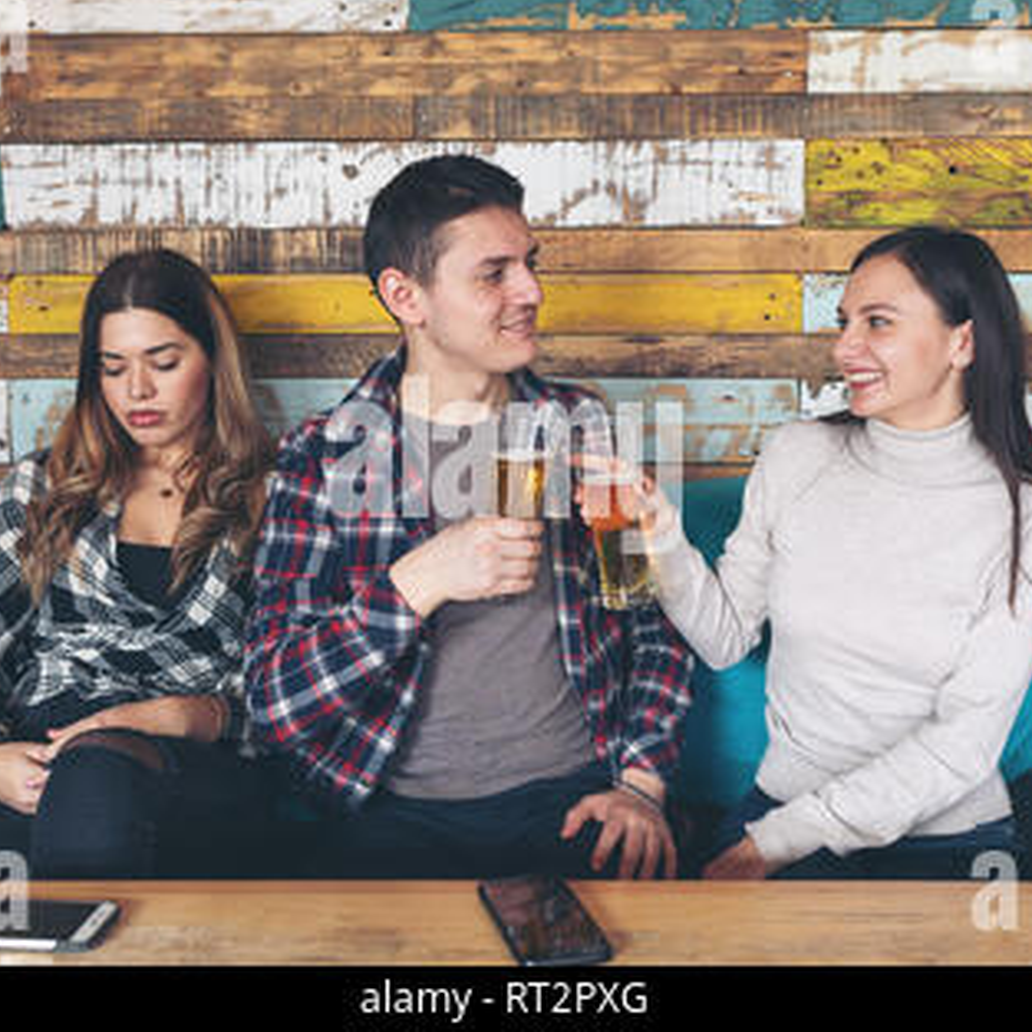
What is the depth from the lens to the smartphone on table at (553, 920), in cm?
108.4
